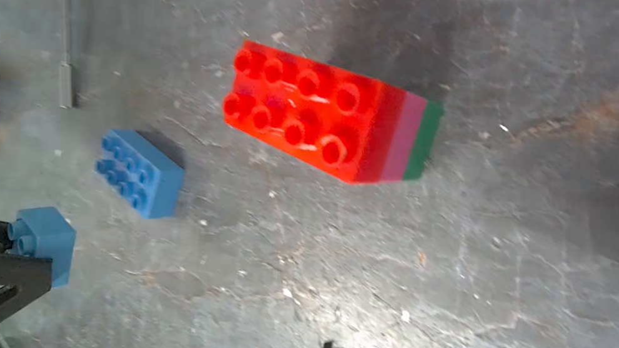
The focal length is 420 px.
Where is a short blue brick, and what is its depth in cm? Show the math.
Pixel: (139, 170)
Opposite edges: (101, 144), (175, 203)
Span in pixels = √((175 − 101)² + (203 − 144)²) = 95 px
Real span ≈ 6.4 cm
Distance from the camera = focal length × real span ÷ span in pixels = 420 × 6.4 ÷ 95 = 28.3 cm
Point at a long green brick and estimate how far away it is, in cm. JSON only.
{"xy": [435, 110], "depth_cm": 16.8}
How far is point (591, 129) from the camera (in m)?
0.14
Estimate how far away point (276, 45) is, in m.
0.23
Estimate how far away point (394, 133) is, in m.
0.14
